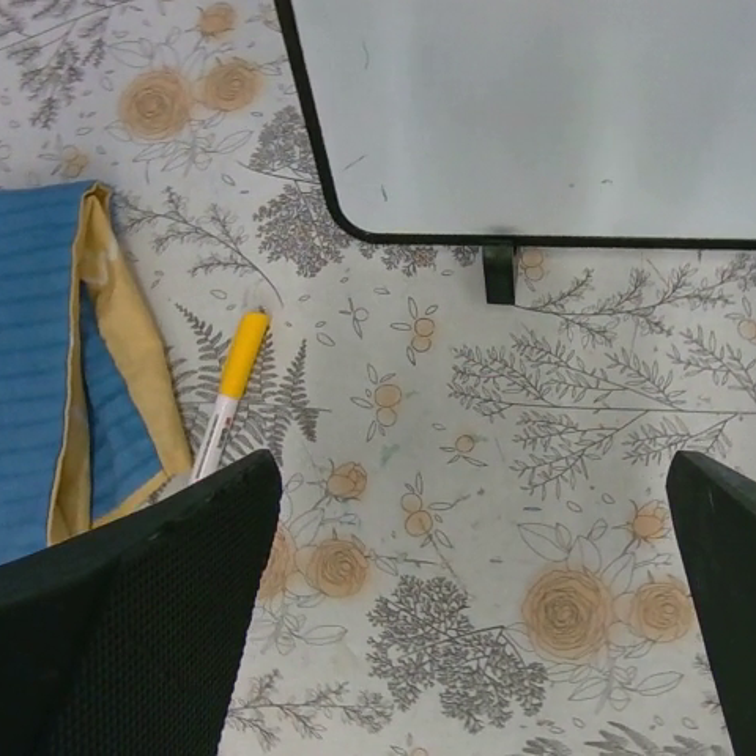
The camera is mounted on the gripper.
the whiteboard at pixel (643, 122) separation from fingertips - 16.1 cm.
